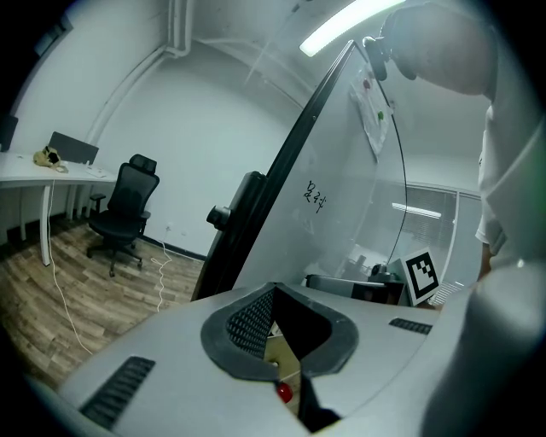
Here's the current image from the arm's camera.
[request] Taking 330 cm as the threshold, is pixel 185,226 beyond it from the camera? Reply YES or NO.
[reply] NO
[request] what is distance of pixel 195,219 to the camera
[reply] 179 cm
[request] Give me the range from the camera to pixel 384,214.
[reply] 40 cm
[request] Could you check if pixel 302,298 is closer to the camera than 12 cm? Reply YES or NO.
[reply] YES
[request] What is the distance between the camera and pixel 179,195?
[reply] 161 cm
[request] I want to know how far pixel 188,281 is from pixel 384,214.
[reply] 192 cm
